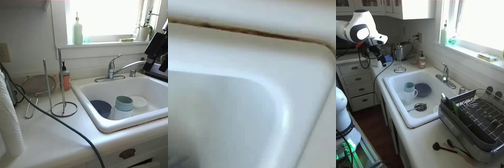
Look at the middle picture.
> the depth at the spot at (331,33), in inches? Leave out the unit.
15.6
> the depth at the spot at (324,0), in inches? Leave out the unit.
15.1
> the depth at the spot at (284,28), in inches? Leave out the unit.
14.8
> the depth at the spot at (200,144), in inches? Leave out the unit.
23.1
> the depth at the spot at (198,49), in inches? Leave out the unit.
13.6
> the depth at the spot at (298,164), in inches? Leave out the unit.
18.6
